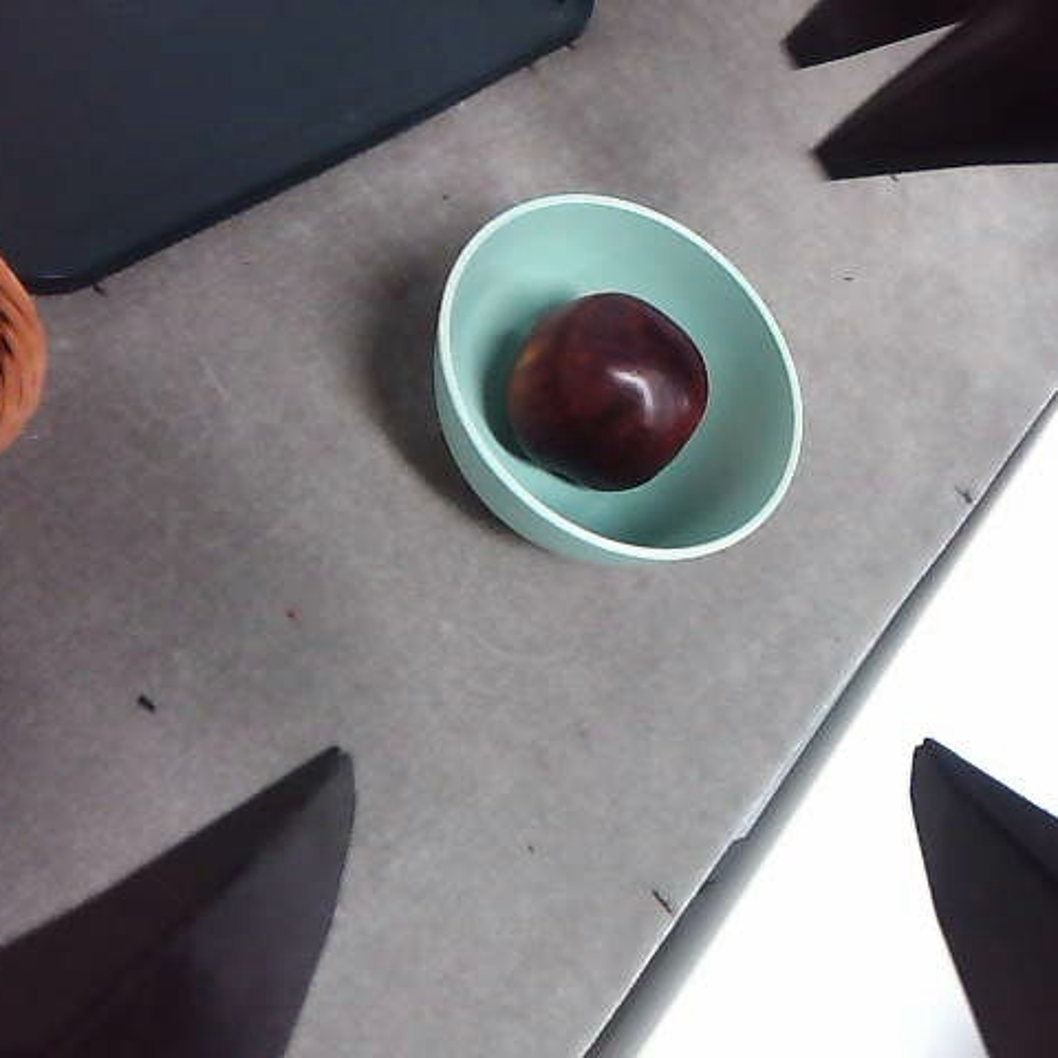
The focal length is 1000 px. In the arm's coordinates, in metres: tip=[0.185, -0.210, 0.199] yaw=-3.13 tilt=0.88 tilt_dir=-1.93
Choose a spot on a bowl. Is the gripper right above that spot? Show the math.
Bowl: pixel (750, 364)
Spot straight below the gripper: (380, 902)
Gap right in the image ≈ 0.097 m
Gap up in the image ≈ 0.170 m
Image right, in the arm's axes = (cos(yaw), sin(yaw)) = (cos(-3.13), sin(-3.13)) = (-1.000, -0.012)
Image up, in the arm's axes = (-sin(yaw), cos(yaw)) = (0.012, -1.000)
Move = gap right * image right + gap up * image up = 0.097 * (-1.000, -0.012) + 0.170 * (0.012, -1.000) = (-0.095, -0.171) m
New position = tip + move = (0.185, -0.210) + (-0.095, -0.171) = (0.090, -0.381) m
Length of the move = sqrt((-0.095)^2 + (-0.171)^2) = 0.196 m
Lined up (within 0.02 m)? 0.196 >= 0.02, so no
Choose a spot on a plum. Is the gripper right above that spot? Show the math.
Plum: pixel (609, 391)
Spot straight below the gripper: (380, 902)
Gap right in the image ≈ 0.043 m
Gap up in the image ≈ 0.139 m
Image right, in the arm's axes = (cos(yaw), sin(yaw)) = (cos(-3.13), sin(-3.13)) = (-1.000, -0.012)
Image up, in the arm's axes = (-sin(yaw), cos(yaw)) = (0.012, -1.000)
Move = gap right * image right + gap up * image up = 0.043 * (-1.000, -0.012) + 0.139 * (0.012, -1.000) = (-0.041, -0.140) m
New position = tip + move = (0.185, -0.210) + (-0.041, -0.140) = (0.144, -0.350) m
Length of the move = sqrt((-0.041)^2 + (-0.140)^2) = 0.146 m
Lined up (within 0.02 m)? 0.146 >= 0.02, so no
